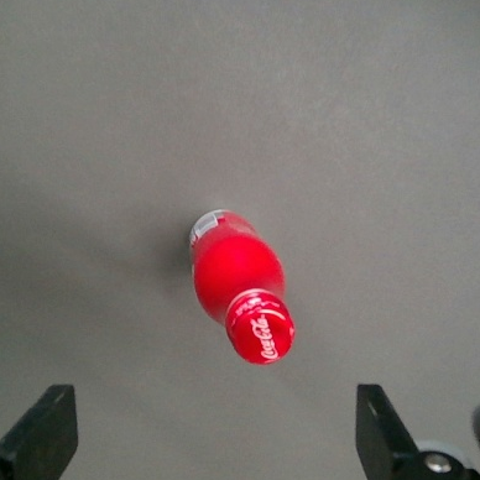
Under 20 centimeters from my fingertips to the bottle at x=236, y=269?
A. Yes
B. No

A

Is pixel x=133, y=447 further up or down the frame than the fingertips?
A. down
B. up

A

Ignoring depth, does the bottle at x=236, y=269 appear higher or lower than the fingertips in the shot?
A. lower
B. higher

B

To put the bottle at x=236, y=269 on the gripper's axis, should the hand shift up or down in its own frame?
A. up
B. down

A

